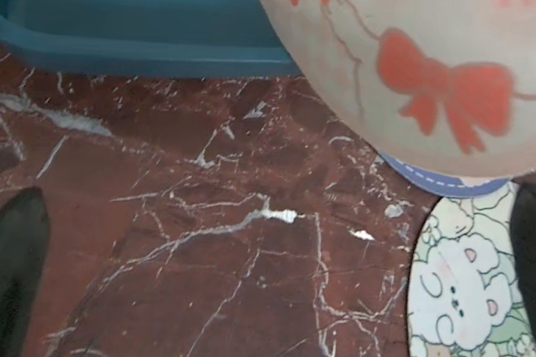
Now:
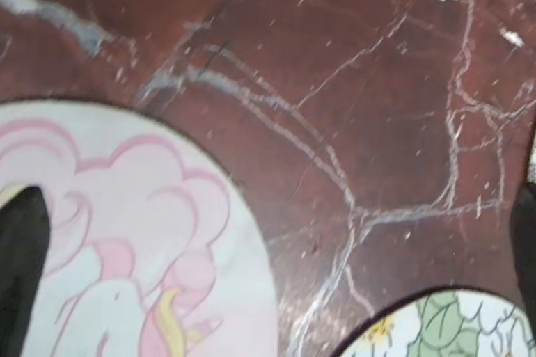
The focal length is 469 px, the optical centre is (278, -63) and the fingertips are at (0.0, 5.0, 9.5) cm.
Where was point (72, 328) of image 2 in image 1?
out of view
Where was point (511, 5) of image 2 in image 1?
[353, 205]
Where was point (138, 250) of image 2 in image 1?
out of view
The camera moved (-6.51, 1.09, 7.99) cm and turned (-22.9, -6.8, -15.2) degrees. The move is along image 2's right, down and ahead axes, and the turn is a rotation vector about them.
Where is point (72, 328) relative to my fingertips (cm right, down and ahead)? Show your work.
Same point in image 1: out of view, so can't triangulate
Depth ~ 15.9 cm
Right of the camera ~ -7.0 cm
Down from the camera ~ 12.5 cm
From the fingertips = (right, down, depth) - fingertips = (-7.0, 12.5, 15.9) - (0.0, 5.0, 9.5) = (-7.0, 7.5, 6.4) cm
Between the fingers? no
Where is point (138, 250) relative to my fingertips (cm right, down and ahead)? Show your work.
Same point in image 1: out of view, so can't triangulate
Depth ~ 16.9 cm
Right of the camera ~ -5.0 cm
Down from the camera ~ 10.6 cm
From the fingertips = (right, down, depth) - fingertips = (-5.0, 10.6, 16.9) - (0.0, 5.0, 9.5) = (-5.0, 5.6, 7.4) cm
Between the fingers? no
